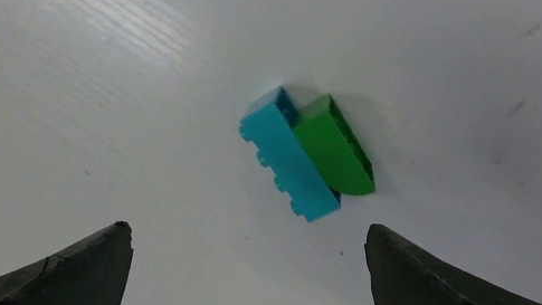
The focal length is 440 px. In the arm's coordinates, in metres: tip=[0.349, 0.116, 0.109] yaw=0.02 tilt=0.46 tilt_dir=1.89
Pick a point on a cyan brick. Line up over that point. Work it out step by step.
Cyan brick: at (287, 169)
Where the gripper would land: (274, 156)
Offset right in the image: about 0.007 m
Offset up in the image: about -0.006 m
Image right, in the arm's axes = (cos(yaw), sin(yaw)) = (cos(0.02), sin(0.02)) = (1.000, 0.020)
Image up, in the arm's axes = (-sin(yaw), cos(yaw)) = (-0.020, 1.000)
Move = offset right * image right + offset up * image up = 0.007 * (1.000, 0.020) + (-0.006) * (-0.020, 1.000) = (0.007, -0.006) m
New position = tip + move = (0.349, 0.116) + (0.007, -0.006) = (0.356, 0.110) m
Length of the move = sqrt(0.007^2 + (-0.006)^2) = 0.009 m
Lined up already (within 0.02 m)? 0.009 < 0.02, so yes
